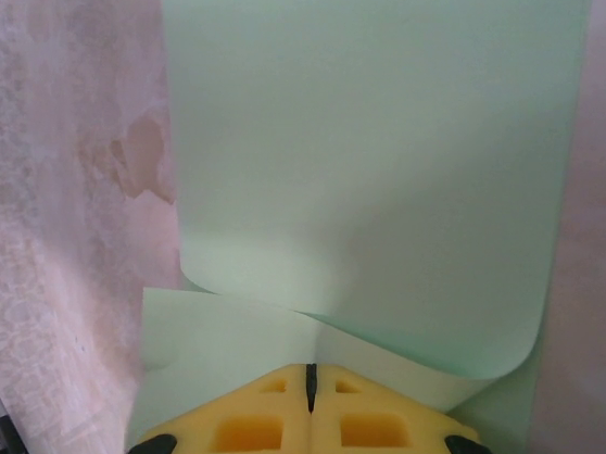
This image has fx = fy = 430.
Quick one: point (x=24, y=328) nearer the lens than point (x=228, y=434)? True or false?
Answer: False
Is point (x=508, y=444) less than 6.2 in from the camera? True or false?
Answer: True
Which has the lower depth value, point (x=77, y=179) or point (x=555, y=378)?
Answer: The nearer to the camera, of point (x=77, y=179) and point (x=555, y=378), is point (x=555, y=378).
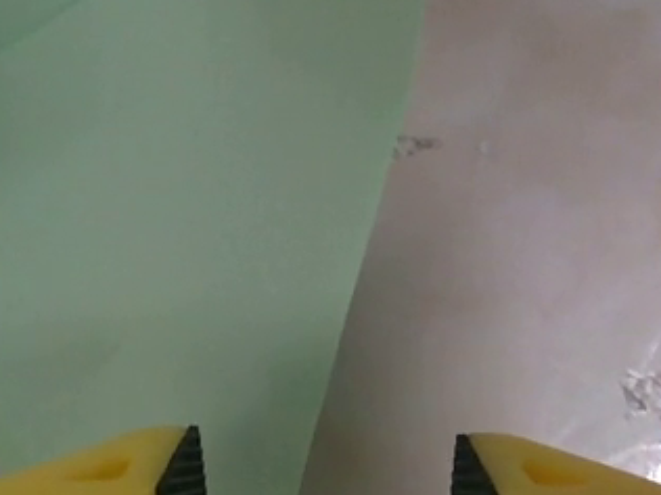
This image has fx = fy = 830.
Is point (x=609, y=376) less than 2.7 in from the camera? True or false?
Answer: False
